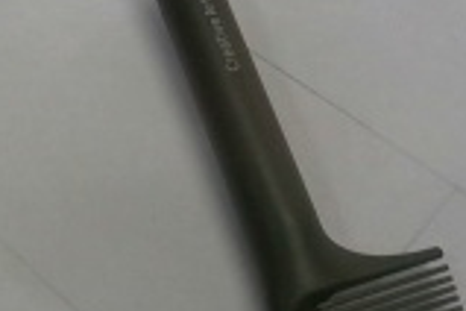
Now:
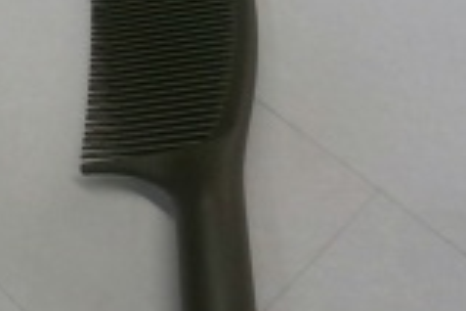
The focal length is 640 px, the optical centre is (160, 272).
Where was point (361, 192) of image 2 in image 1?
[440, 190]
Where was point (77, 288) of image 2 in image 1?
[147, 300]
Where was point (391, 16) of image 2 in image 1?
[459, 4]
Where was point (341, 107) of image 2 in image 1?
[412, 101]
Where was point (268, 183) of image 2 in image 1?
[340, 184]
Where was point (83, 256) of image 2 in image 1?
[151, 266]
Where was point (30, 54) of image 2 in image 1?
[82, 56]
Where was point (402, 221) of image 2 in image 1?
out of view
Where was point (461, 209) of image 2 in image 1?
out of view
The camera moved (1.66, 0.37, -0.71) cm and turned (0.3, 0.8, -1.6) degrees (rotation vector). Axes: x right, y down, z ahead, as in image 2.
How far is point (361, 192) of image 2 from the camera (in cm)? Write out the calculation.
In image 1: (440, 190)
Lens distortion: small
With the camera's turn undone = (440, 190) rotated by (-0.3, -0.8, 1.6) degrees = (431, 202)
Parallax in x = 431 - 361 = 70 px
Pixels from centre = 431 - 160 = 271 px
Depth = (focal length * move right - pixels from centre * move ahead) / parallax = (640 * 1.66 - 271 * (-0.71)) / 70 = (1062.4 - (-192.41)) / 70 = 1254.81 / 70 = 17.9 cm
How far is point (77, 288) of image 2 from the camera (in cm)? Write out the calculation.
In image 1: (147, 300)
Lens distortion: small
With the camera's turn undone = (147, 300) rotated by (-0.3, -0.8, 1.6) degrees = (137, 303)
Parallax in x = 137 - 77 = 60 px
Pixels from centre = 137 - 160 = -23 px
Depth = (focal length * move right - pixels from centre * move ahead) / parallax = (640 * 1.66 - (-23) * (-0.71)) / 60 = (1062.4 - 16.33) / 60 = 1046.07 / 60 = 17.4 cm
